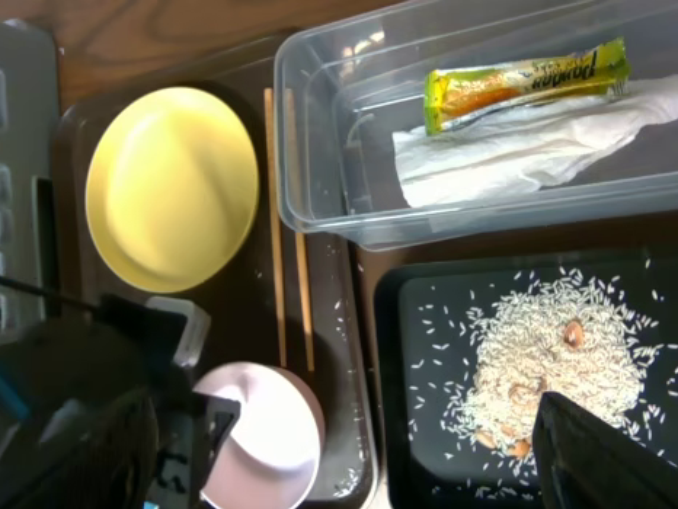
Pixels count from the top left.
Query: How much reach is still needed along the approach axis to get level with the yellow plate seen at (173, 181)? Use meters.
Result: About 0.359 meters
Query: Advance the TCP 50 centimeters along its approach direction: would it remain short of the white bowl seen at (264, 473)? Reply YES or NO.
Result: NO
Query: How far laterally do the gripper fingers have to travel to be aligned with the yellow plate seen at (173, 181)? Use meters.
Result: Left 0.157 meters
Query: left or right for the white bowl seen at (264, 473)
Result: Left
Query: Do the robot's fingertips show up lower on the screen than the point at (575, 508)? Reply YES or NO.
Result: NO
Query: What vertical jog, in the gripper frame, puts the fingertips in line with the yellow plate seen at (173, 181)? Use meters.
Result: Down 0.045 meters
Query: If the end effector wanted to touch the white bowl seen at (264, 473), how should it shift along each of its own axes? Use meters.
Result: Left 0.064 meters, down 0.255 meters, forward 0.212 meters
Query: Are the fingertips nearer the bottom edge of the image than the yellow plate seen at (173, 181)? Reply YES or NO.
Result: YES
